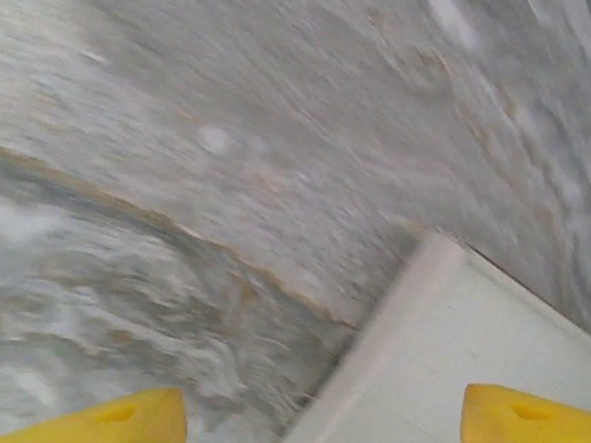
Along the camera's viewing axis, the table seen at [209, 85] is 215 millimeters out.
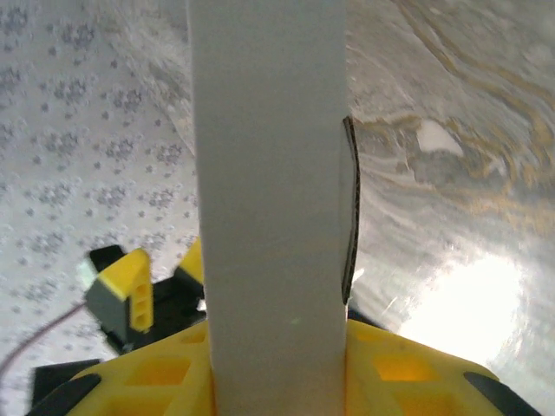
Along the camera's viewing axis, the surface at [518, 135] is 118 millimeters out.
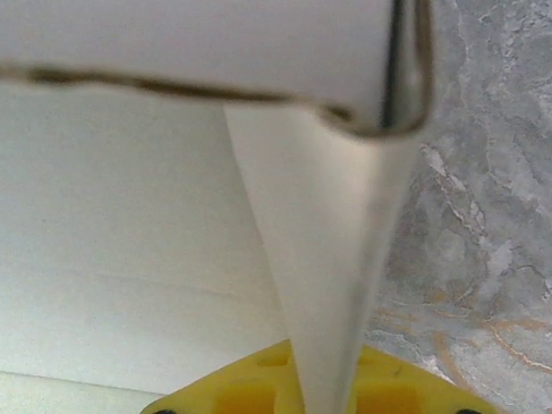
Along the camera's viewing axis, the paper box seen at [151, 1] is 102 millimeters out.
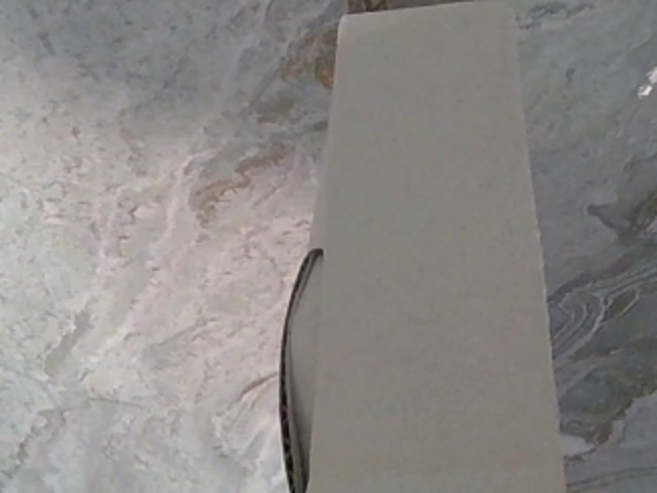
Along the camera's viewing axis, the box seen at [427, 342] is 89 millimeters out.
